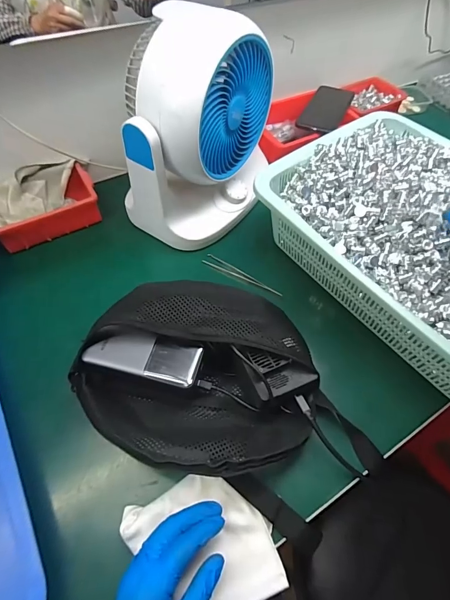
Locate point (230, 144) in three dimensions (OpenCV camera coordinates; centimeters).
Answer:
(0.8, -21.7, 46.8)

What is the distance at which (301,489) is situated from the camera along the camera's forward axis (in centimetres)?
37.8

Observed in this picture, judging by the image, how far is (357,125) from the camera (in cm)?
52.7

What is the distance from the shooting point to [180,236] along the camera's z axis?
512 millimetres

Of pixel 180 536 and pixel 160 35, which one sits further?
pixel 160 35

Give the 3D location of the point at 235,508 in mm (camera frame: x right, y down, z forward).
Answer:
(11, 204, 362)

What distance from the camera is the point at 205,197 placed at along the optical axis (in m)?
0.527

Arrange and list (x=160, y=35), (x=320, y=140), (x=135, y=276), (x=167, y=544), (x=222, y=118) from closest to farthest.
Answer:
1. (x=167, y=544)
2. (x=160, y=35)
3. (x=222, y=118)
4. (x=320, y=140)
5. (x=135, y=276)

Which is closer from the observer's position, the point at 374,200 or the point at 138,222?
the point at 374,200

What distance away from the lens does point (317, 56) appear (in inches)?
32.16

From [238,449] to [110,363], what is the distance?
0.161m

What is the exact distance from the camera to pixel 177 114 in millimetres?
388

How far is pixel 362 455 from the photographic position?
0.396m

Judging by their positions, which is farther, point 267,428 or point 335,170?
point 335,170

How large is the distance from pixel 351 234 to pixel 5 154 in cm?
49.4

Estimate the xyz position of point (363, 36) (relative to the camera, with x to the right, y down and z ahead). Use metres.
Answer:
(0.319, -0.608, 0.745)

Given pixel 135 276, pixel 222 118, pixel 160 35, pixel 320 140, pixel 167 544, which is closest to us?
pixel 167 544

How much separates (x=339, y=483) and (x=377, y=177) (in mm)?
366

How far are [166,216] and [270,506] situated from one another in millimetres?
374

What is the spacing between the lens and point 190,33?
375mm

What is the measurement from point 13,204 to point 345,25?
80.5 cm

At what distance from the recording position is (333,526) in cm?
54.4

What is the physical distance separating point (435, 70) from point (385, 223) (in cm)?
70.4
